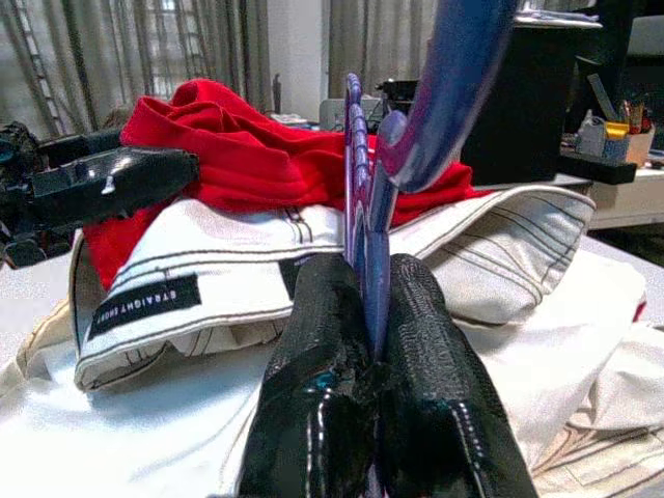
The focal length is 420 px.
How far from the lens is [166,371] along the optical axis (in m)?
0.25

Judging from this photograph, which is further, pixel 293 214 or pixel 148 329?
pixel 293 214

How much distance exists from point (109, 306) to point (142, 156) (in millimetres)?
71

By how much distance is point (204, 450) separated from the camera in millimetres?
220

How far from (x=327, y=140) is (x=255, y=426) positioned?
0.758 ft

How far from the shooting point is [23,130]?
7.98 inches

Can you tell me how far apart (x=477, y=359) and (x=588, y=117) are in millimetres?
1296

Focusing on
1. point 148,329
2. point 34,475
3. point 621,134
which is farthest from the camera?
point 621,134

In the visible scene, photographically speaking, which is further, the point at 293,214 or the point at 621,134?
the point at 621,134

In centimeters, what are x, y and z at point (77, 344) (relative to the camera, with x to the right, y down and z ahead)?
(-16.0, 6.2, 26.7)

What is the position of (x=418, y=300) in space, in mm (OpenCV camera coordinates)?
(15, 9, 73)

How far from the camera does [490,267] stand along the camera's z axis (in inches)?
9.76

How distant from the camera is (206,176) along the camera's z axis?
22.1 cm

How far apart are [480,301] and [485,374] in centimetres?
19.6

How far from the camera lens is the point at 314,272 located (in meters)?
0.08

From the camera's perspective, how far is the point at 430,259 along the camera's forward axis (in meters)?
0.25

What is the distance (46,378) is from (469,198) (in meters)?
0.30

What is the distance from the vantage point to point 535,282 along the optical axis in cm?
24.9

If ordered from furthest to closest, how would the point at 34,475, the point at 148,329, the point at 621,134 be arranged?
1. the point at 621,134
2. the point at 34,475
3. the point at 148,329

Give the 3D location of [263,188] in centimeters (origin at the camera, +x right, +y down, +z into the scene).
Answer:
(-3.7, -3.2, 23.1)

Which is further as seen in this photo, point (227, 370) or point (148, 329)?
point (227, 370)

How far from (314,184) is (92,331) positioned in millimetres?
143

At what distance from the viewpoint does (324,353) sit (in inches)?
2.45
